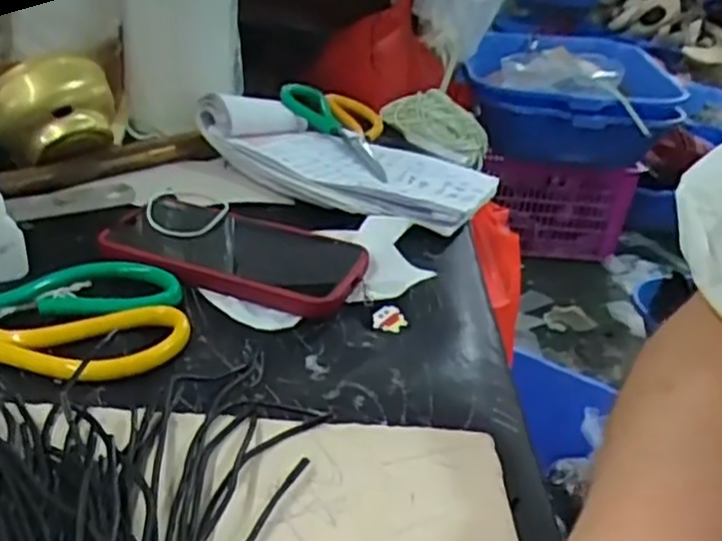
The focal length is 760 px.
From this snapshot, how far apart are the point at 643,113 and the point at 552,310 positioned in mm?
596

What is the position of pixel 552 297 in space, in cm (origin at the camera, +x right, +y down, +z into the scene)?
(52.4, 7.5, 211.6)

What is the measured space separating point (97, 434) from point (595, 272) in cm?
225.6

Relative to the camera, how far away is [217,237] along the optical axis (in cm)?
52.8

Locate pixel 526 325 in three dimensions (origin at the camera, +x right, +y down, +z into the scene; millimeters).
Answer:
(417, 140, 1945)

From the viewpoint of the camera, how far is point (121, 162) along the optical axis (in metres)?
0.59

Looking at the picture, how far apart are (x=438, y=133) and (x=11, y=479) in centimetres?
55.5

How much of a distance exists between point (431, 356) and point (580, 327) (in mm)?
1660

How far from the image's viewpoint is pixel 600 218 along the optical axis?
7.892 feet

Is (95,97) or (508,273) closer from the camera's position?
(95,97)

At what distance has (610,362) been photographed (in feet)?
6.23

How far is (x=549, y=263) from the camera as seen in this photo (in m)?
2.36

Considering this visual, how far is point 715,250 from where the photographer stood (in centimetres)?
29.9

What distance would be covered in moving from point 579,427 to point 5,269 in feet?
3.61

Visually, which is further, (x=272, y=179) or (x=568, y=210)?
(x=568, y=210)

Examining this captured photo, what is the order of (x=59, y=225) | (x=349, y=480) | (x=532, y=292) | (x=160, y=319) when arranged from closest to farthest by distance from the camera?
(x=349, y=480) → (x=160, y=319) → (x=59, y=225) → (x=532, y=292)

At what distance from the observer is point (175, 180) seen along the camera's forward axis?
1.916 feet

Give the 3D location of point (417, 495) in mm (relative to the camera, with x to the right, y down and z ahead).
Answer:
(23, 91, 310)

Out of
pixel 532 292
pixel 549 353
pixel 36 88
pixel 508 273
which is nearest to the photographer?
pixel 36 88

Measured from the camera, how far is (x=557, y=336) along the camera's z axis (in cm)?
195.5

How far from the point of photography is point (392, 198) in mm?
576

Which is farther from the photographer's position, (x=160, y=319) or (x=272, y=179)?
(x=272, y=179)

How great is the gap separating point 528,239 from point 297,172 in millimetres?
1856
